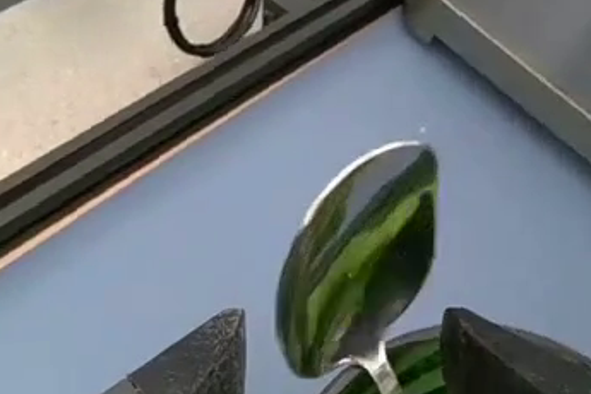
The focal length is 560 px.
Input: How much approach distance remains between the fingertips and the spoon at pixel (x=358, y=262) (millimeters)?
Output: The spoon at pixel (x=358, y=262): 7mm.
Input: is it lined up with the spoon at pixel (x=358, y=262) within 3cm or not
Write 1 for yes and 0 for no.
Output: 1
